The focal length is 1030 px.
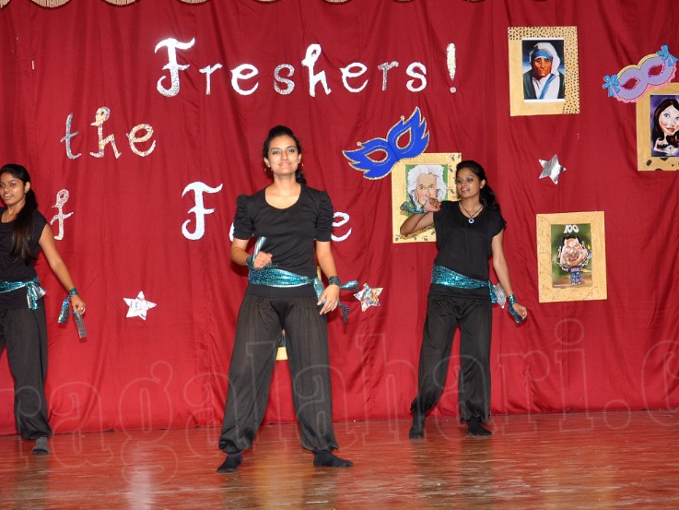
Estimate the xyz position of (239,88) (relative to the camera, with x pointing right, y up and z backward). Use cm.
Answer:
(-61, 103, -646)

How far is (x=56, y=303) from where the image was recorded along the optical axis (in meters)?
6.44

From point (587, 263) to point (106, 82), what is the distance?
3.21m

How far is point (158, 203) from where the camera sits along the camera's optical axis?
21.2 feet

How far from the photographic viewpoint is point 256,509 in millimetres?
4054

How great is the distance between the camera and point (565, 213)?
655 centimetres

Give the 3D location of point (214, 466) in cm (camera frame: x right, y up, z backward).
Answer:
(-61, -103, -510)

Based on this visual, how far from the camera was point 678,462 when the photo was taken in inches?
187

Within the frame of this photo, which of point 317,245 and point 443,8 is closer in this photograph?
point 317,245

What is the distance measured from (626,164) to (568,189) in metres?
0.41

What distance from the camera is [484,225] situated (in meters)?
5.84

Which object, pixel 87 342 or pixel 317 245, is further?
pixel 87 342

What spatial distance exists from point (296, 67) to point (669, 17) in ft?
7.98

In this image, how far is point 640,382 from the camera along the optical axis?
258 inches

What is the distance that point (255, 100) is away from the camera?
6.46 meters

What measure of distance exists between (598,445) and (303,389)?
1.66 m

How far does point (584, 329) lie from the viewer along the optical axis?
259 inches

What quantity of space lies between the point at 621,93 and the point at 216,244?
276cm

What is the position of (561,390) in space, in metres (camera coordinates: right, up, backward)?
(1.43, -0.88, -6.56)

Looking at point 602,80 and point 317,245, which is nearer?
point 317,245

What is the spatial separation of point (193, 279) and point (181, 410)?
82 centimetres
